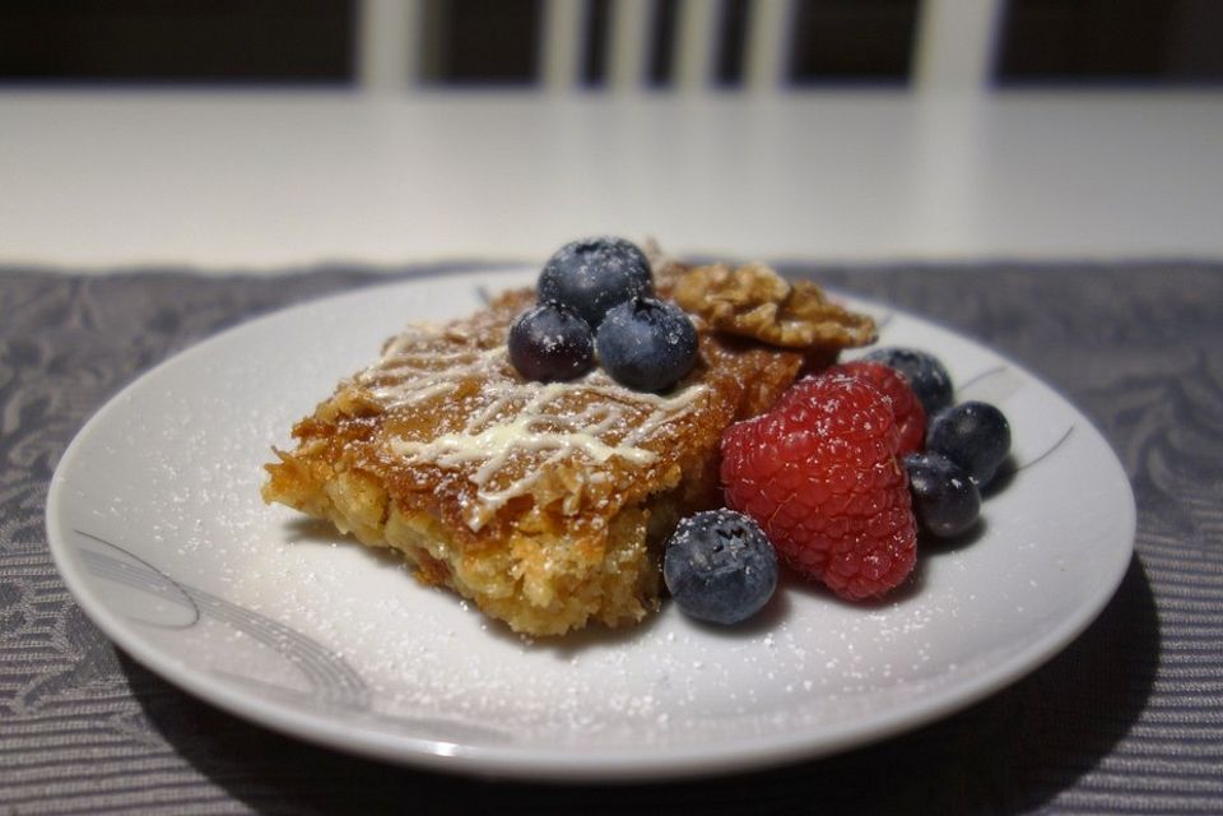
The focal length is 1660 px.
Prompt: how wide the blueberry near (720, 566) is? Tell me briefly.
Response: It measures about 17 mm.

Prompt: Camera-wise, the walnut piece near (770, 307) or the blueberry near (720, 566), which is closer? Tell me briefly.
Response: I'd say the blueberry.

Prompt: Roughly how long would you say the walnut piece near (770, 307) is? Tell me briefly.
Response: Around 37 mm long.

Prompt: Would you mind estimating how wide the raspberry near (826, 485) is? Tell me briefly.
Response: 25 mm or so.

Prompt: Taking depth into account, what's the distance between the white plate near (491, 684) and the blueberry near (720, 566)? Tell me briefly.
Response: About 38 mm apart.

